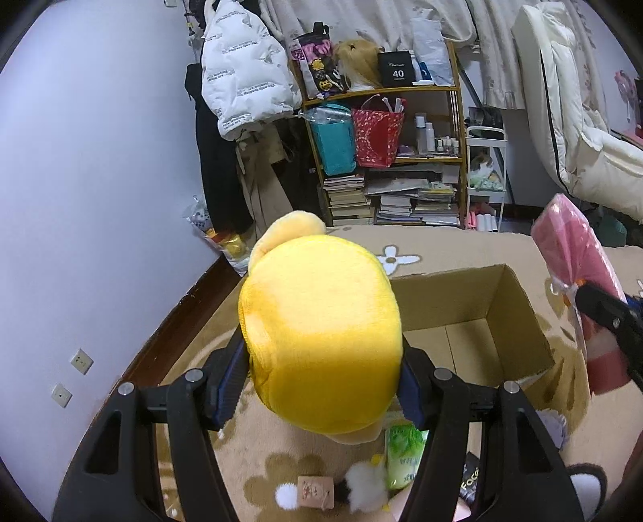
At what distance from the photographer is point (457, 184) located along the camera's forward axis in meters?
1.023

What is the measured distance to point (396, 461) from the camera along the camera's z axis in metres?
0.183

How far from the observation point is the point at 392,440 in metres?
0.202

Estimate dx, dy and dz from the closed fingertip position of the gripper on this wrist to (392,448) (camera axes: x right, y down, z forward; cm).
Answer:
(7.8, 15.8, 6.5)

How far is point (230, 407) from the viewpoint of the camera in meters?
0.073

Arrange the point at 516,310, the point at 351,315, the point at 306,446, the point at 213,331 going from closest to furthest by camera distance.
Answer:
the point at 351,315, the point at 516,310, the point at 306,446, the point at 213,331

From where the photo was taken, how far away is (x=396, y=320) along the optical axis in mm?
89

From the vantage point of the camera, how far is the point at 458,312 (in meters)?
0.298

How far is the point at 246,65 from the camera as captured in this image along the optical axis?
0.642 m

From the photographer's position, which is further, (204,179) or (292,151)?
(292,151)

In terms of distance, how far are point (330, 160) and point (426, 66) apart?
0.623 metres

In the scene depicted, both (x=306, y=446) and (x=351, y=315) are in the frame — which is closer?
(x=351, y=315)

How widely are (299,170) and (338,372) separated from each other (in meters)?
1.237

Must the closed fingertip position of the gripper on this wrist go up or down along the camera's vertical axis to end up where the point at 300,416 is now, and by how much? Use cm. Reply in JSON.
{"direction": "down", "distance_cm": 2.8}

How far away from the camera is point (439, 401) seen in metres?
0.064

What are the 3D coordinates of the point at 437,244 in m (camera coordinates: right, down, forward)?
(0.254, -0.038, 0.488)

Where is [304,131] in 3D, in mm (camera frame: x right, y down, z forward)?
(-67, -659, 1128)

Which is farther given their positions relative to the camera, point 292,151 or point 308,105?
point 292,151

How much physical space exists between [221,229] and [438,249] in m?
0.957

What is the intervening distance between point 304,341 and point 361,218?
3.859 feet

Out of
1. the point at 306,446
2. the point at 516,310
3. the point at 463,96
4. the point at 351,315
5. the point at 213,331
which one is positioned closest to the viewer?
the point at 351,315

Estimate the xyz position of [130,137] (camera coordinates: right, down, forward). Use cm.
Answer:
(-81.2, -54.1, 74.2)

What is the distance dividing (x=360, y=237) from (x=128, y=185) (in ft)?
3.189

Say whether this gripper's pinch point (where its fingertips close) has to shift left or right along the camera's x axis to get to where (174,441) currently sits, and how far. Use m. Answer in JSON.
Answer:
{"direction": "left", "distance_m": 0.037}

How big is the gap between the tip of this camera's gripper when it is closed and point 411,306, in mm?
203

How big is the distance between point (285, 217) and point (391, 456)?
250mm

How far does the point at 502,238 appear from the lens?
45.1 cm
